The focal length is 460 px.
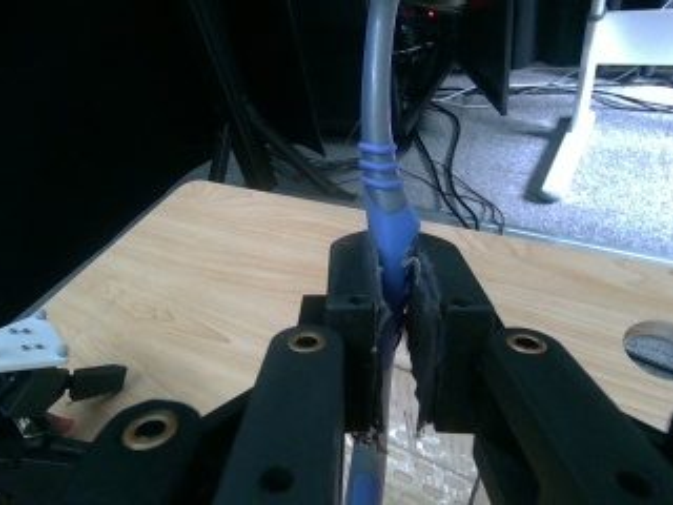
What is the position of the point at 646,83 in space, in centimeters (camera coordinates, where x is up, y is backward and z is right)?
(64.8, -171.5, 118.7)

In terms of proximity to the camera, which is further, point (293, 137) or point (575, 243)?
point (293, 137)

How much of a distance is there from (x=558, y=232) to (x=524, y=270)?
3.215 feet

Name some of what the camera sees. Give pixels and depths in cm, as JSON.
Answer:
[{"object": "blue handle", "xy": [394, 224], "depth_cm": 9.5}, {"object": "container", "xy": [430, 466], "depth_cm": 28.8}]

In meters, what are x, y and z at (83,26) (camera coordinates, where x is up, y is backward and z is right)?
(0.516, -1.043, -0.578)

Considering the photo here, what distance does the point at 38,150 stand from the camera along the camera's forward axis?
3.395ft

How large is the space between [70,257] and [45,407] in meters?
1.002

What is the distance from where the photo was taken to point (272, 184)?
1660 mm

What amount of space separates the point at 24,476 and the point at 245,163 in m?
1.377

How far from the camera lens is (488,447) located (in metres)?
0.073

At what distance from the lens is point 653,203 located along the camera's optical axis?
1.258 metres

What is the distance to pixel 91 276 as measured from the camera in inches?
20.07

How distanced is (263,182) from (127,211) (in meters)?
0.492

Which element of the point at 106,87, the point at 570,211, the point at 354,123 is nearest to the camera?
the point at 106,87

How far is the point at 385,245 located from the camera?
0.097 m

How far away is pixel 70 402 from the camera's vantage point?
353mm

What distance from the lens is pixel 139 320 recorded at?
1.452 feet

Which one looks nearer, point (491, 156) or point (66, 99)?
point (66, 99)
